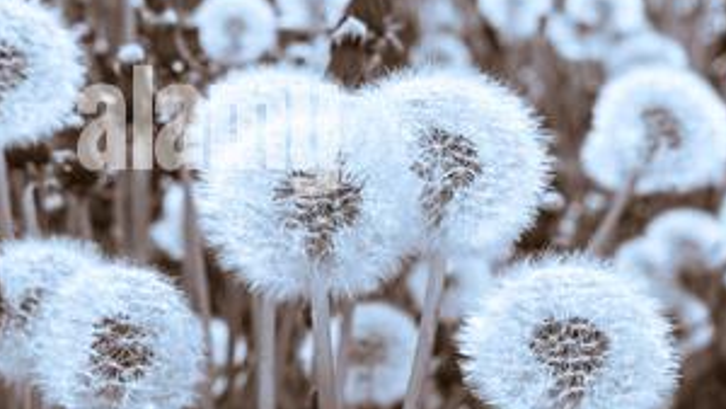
Judging by the image, how wide do you think the white dandelion puffball seen at (308, 204) is? [cm]
About 4.4 centimetres.
How far would I have to move to get from the dandelion stem seen at (417, 381) to the white dandelion puffball seen at (308, 204) in a straight line? [cm]
About 4.5 centimetres.
